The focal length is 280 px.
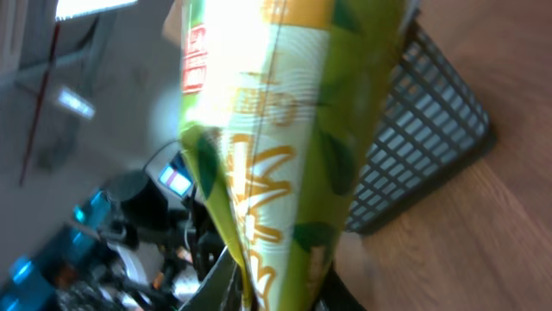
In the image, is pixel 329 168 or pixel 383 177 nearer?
pixel 329 168

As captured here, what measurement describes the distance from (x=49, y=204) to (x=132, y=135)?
146.4 cm

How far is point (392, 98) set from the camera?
0.416 metres

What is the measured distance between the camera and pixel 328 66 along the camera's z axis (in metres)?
0.061

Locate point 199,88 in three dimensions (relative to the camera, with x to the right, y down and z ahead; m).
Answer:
(-0.019, -0.017, 0.071)

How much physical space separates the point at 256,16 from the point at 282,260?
5.6 cm

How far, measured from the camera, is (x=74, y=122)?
149.79 inches

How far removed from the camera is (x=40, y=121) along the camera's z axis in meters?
3.678

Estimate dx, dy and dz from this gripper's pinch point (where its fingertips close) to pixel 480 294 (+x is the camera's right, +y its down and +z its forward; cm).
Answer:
(26.8, 14.6, 26.3)

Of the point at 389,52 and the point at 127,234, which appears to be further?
the point at 127,234

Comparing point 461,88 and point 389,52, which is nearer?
point 389,52

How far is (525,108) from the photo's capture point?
18.62 inches

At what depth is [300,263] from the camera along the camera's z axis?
0.220ft

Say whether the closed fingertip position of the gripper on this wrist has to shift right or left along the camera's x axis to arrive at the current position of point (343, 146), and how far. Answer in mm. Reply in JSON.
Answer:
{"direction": "right", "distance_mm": 17}

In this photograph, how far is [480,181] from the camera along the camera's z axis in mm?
455

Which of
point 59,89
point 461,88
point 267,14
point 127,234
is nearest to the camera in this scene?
point 267,14

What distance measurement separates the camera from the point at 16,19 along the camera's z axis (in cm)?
291.2

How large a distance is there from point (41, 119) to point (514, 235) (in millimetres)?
4779

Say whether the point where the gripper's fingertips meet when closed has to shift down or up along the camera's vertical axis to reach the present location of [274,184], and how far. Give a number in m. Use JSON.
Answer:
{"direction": "up", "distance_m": 0.028}

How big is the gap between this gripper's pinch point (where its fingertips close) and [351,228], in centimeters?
51.6

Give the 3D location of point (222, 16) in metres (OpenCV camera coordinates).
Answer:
(-0.012, -0.033, 0.067)

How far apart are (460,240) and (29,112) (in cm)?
473.7

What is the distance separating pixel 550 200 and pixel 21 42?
166.86 inches

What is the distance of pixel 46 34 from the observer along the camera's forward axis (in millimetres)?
3199

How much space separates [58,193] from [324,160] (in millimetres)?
4903

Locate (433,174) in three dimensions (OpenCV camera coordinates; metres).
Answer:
(0.279, 0.036, 0.484)

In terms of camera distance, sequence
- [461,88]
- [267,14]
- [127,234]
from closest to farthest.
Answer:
[267,14] → [127,234] → [461,88]
